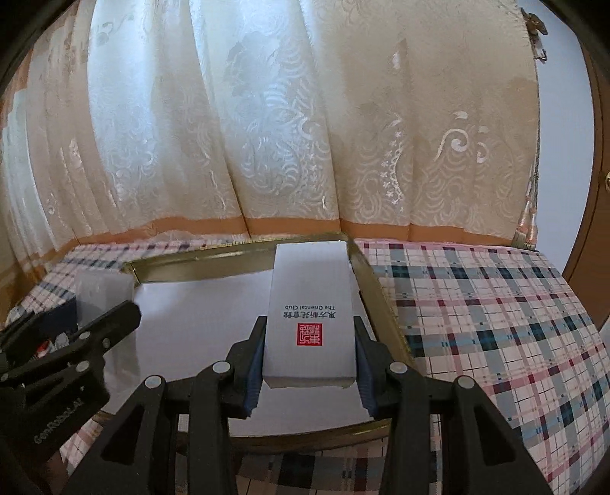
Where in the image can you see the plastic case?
[102,293]

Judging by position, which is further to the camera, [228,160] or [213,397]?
[228,160]

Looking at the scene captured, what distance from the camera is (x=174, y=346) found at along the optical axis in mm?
190

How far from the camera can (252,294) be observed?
245 millimetres

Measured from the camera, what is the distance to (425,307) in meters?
0.220

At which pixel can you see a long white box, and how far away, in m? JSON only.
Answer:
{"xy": [311, 304], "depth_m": 0.109}

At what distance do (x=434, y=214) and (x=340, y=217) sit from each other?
0.137 meters

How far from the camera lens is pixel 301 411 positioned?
0.464ft

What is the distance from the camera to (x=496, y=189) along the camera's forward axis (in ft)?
0.800

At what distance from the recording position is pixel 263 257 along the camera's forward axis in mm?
265

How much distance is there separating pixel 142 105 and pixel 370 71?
0.380 m

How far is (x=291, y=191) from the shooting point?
31.0 cm

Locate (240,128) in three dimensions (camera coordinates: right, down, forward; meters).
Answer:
(-0.088, -0.176, 0.263)

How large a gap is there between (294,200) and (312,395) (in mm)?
249

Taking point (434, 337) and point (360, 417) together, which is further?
point (434, 337)

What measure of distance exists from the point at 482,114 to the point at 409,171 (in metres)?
0.135

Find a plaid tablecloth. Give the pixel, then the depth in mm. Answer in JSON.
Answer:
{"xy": [495, 324], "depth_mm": 183}

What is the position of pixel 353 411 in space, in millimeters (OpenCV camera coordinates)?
(32, 104, 138)

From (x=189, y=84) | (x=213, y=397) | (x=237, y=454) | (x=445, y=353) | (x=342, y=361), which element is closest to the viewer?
(x=213, y=397)

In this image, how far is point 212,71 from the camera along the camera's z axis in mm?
216
